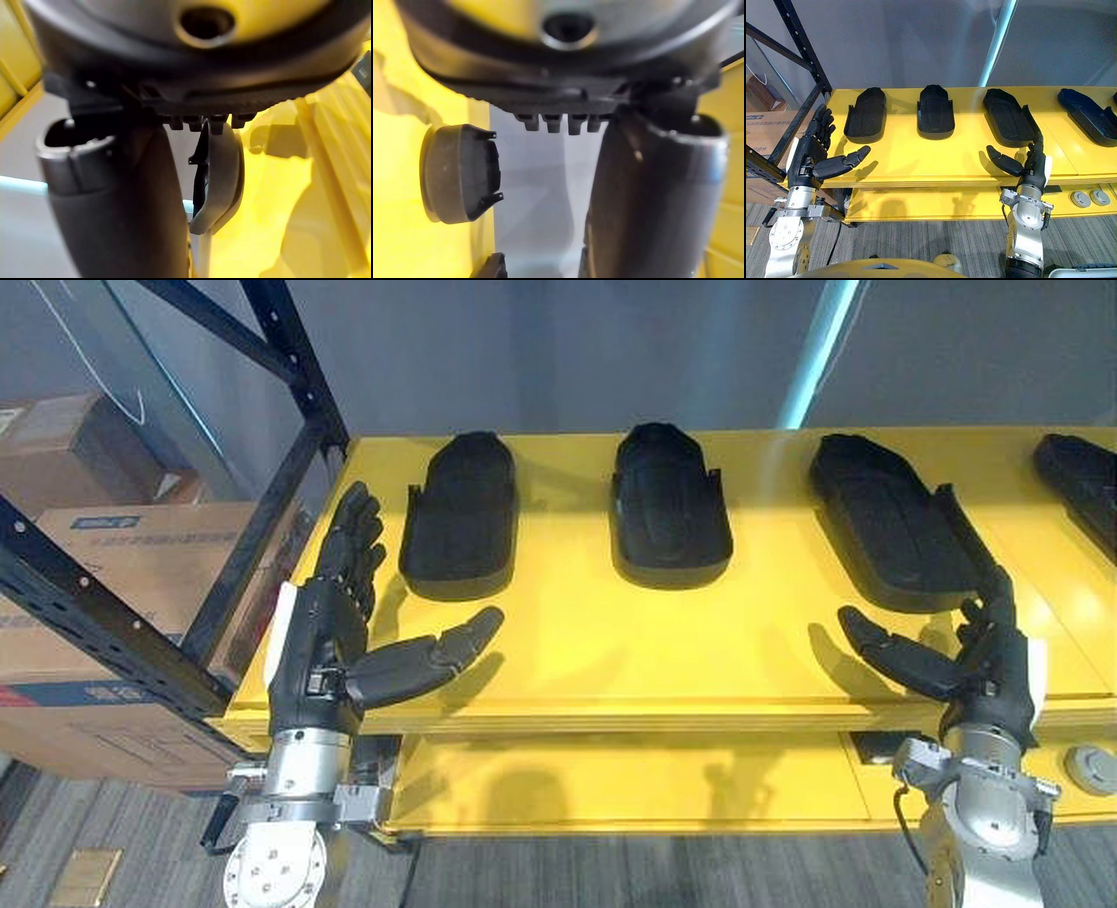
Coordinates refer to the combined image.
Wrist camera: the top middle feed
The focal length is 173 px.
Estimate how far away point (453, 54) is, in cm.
4.2
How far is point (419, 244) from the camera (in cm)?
18.9
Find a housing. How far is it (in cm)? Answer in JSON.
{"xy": [460, 173], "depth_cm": 22.3}
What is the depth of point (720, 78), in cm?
5.5
